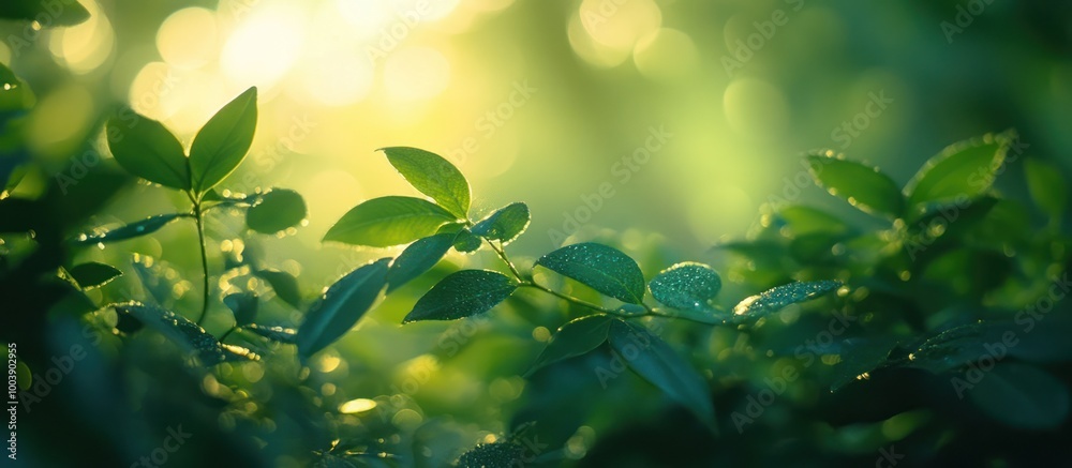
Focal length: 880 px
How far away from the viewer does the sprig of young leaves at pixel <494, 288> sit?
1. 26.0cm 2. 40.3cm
1
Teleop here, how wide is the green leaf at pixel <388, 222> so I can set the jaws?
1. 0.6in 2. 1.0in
1
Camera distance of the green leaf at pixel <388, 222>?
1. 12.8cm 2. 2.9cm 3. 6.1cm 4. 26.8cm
4
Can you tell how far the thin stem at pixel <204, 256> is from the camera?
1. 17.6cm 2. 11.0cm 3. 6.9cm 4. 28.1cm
4
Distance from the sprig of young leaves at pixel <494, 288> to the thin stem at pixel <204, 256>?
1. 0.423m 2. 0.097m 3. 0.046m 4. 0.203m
2
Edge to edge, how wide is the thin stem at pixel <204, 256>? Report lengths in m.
0.002m.
